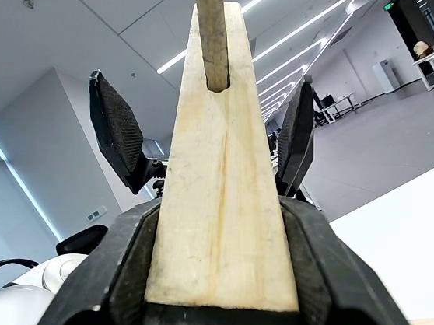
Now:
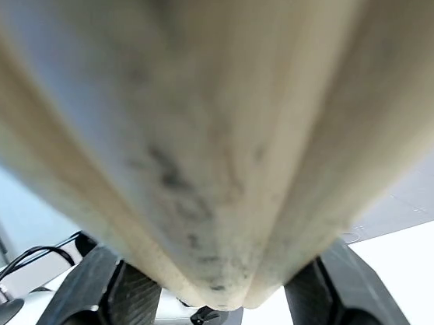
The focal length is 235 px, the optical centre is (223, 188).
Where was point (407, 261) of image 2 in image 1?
[377, 229]
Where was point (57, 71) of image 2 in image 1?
out of view
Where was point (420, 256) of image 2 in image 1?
[387, 223]
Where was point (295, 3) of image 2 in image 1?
out of view
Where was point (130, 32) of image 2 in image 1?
out of view
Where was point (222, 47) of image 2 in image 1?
out of view
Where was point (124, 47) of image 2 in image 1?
out of view
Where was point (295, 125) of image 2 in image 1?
out of view
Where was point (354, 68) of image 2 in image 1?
out of view
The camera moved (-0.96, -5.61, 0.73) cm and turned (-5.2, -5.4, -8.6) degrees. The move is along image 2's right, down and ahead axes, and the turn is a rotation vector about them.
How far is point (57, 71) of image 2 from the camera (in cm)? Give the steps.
Same point in image 1: out of view, so can't triangulate
Depth by eye ≈ 3.8 cm
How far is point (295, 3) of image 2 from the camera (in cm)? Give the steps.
Same point in image 1: out of view, so can't triangulate
Depth by eye ≈ 3.1 cm
